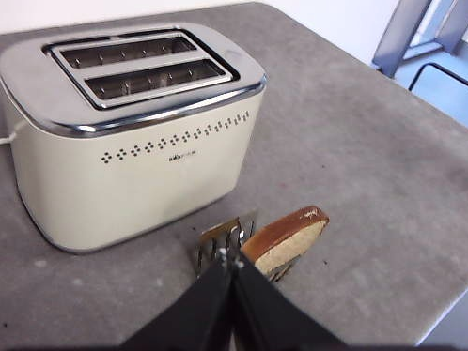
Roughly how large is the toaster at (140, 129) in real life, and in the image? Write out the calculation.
True size ≈ 25.0 cm
Opposite edges: (12, 152), (258, 110)
Apparent size = √((258 − 12)² + (152 − 110)²) = 250 px
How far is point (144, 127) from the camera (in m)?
0.366
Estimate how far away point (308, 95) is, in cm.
81.1
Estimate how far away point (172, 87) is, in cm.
39.9
